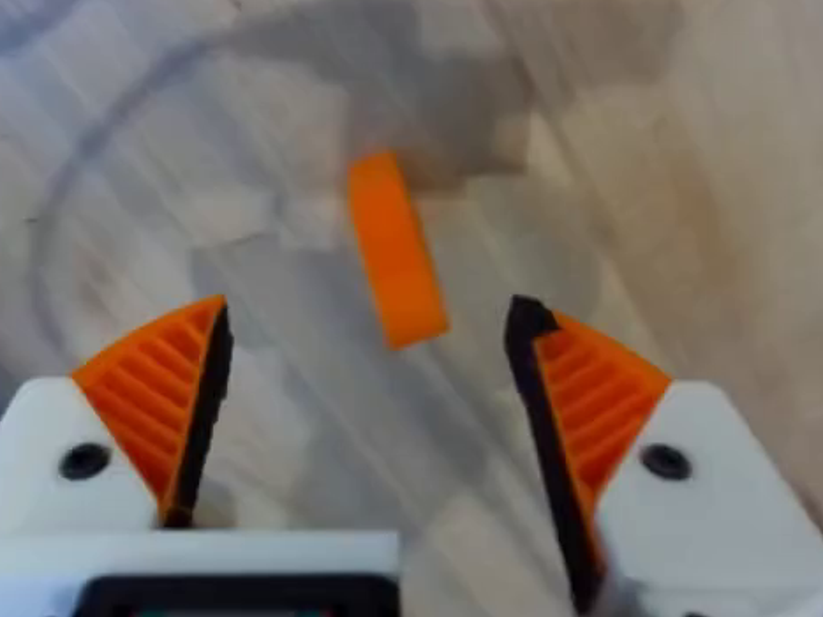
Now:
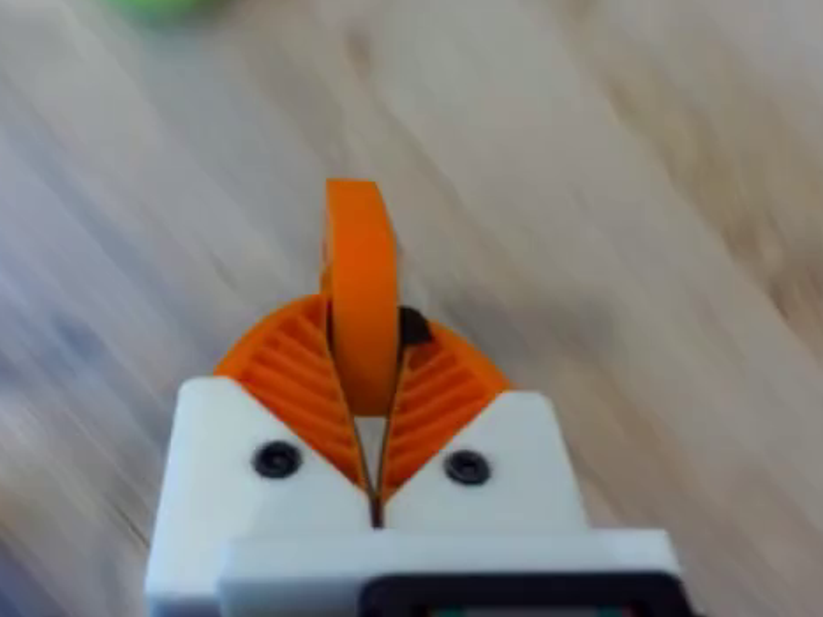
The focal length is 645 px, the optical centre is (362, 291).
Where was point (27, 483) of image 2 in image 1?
out of view
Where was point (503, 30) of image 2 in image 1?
out of view
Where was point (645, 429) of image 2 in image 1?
[736, 278]
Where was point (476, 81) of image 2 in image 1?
out of view
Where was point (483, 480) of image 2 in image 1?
on the gripper
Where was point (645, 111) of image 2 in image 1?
out of view
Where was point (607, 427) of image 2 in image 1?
[692, 270]
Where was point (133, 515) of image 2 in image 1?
[111, 300]
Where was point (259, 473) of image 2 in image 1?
on the gripper
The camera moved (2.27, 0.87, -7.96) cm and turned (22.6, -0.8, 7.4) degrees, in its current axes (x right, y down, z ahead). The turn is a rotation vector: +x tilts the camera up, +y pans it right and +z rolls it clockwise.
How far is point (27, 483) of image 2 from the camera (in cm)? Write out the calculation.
Match in image 1: out of view, so can't triangulate
Depth: about 34.0 cm
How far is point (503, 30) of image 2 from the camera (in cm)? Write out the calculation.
Match in image 1: out of view, so can't triangulate
Depth: about 33.3 cm
